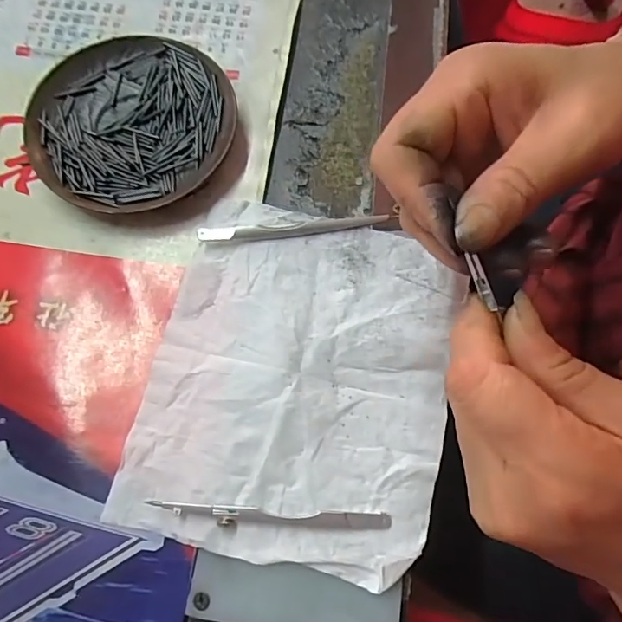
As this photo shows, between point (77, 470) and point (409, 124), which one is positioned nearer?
point (409, 124)

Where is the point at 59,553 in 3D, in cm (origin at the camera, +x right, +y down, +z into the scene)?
(-11.7, 11.3, 23.2)

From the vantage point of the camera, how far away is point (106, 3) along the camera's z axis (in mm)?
331

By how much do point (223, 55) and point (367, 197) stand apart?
135 mm

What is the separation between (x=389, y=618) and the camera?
0.721 feet

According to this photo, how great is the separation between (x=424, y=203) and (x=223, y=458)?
0.15 m

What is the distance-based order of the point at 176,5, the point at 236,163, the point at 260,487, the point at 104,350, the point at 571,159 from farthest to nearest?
the point at 176,5 → the point at 236,163 → the point at 104,350 → the point at 260,487 → the point at 571,159

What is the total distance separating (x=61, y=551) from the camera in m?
0.23

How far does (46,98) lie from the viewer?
29.4 centimetres

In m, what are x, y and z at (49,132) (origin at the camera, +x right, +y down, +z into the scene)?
(-0.150, -0.103, 0.286)

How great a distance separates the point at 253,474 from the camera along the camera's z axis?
0.766ft

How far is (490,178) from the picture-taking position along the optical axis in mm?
169

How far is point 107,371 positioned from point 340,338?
12.1cm

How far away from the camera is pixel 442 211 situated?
16.9 centimetres

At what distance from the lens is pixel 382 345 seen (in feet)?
0.81

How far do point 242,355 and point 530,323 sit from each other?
0.447 feet

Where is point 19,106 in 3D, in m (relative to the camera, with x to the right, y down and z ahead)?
(-0.180, -0.127, 0.307)

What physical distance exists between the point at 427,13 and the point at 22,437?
347 millimetres

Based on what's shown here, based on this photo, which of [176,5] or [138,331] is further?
[176,5]

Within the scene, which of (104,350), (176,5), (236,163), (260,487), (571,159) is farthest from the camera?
(176,5)

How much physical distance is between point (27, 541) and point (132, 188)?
18.5 cm

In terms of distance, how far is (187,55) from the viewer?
30.1 cm

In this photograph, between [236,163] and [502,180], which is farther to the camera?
[236,163]
